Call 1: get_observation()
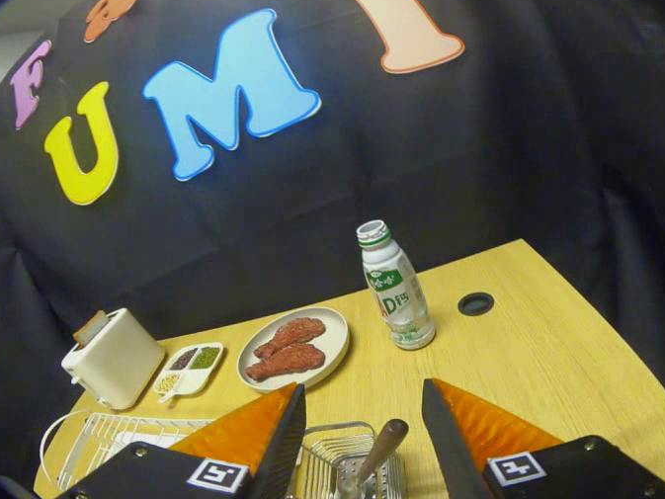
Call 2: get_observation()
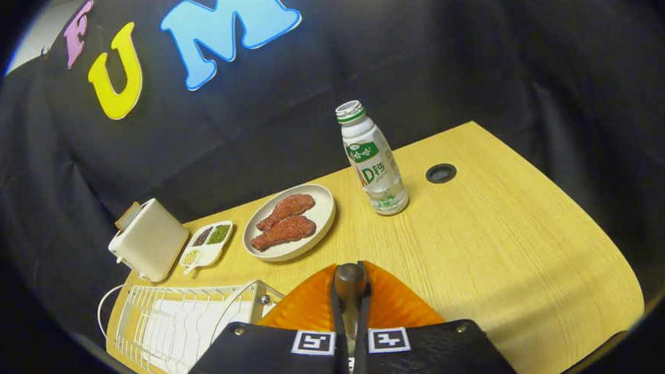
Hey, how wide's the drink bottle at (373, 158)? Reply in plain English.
Somewhere near 5.5 cm.
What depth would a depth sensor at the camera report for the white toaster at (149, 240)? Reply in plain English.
Roughly 42.1 cm.
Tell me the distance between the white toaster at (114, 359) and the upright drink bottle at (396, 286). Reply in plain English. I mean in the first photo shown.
58.2 cm
